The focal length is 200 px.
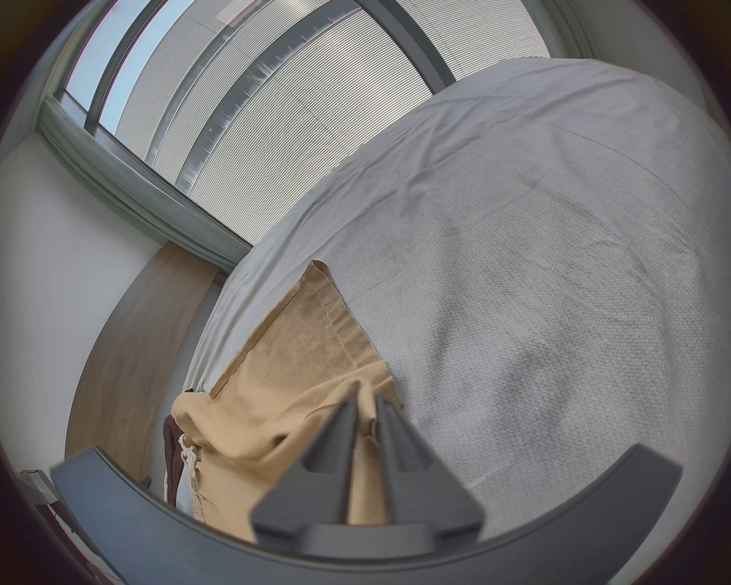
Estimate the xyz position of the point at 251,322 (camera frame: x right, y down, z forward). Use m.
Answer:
(-0.233, 0.060, 0.373)

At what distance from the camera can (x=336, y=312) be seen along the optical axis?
0.658ft

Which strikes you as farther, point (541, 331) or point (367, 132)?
point (367, 132)

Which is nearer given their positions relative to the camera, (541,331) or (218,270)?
(541,331)

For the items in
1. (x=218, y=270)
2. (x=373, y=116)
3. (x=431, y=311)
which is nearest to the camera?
(x=431, y=311)

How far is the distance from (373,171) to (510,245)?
1.175 feet

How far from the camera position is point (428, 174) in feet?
0.769

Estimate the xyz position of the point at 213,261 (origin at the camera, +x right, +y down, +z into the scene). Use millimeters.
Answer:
(-943, -195, 1039)

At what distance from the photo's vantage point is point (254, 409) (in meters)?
0.186

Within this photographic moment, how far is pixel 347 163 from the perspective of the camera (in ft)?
2.053

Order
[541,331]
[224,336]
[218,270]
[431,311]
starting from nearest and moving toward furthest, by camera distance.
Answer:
[541,331] → [431,311] → [224,336] → [218,270]

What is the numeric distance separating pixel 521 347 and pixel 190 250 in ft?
4.760

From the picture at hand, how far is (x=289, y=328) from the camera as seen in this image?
24.8cm

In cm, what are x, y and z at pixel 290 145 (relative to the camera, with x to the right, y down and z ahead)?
(-35.3, -70.4, 77.4)

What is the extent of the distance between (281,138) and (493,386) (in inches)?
44.08

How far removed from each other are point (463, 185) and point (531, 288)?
0.456 feet

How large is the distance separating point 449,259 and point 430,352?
74mm

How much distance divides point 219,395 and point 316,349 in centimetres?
25.3

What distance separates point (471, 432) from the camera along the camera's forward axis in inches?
3.13

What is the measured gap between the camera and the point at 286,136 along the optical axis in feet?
2.436

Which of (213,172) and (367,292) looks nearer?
(367,292)

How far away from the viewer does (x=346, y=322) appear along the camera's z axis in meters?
0.183

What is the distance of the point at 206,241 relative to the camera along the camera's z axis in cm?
93.7
